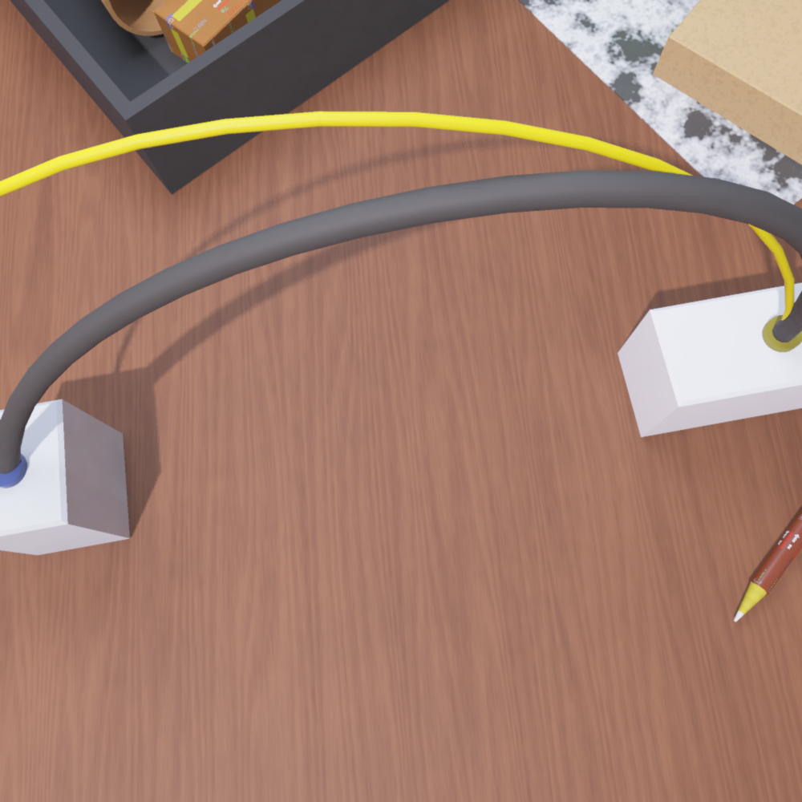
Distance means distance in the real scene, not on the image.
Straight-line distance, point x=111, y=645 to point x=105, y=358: 0.169 metres.
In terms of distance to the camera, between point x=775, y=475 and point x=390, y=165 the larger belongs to point x=390, y=165.
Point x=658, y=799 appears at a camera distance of 0.366 metres.
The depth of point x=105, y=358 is 0.444 metres.
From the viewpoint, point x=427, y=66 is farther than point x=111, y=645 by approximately 0.098 metres.
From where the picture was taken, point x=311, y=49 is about 0.455 metres away.
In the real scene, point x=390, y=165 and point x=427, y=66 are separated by 0.082 metres, point to point.
